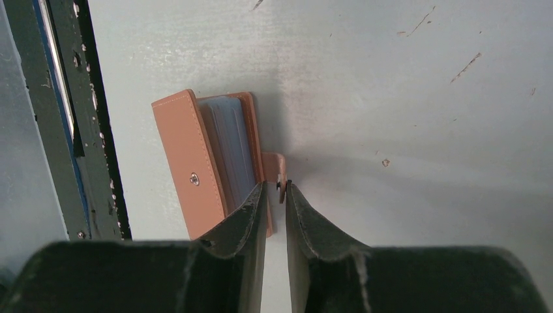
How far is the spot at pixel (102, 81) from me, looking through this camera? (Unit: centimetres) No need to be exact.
25 centimetres
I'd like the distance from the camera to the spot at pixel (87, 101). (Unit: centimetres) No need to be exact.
27 centimetres
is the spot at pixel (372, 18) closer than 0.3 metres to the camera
Yes
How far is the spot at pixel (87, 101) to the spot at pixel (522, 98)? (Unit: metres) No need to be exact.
0.33 metres
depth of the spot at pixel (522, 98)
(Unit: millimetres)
118 millimetres
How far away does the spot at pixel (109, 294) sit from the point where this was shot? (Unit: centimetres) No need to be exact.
3 centimetres
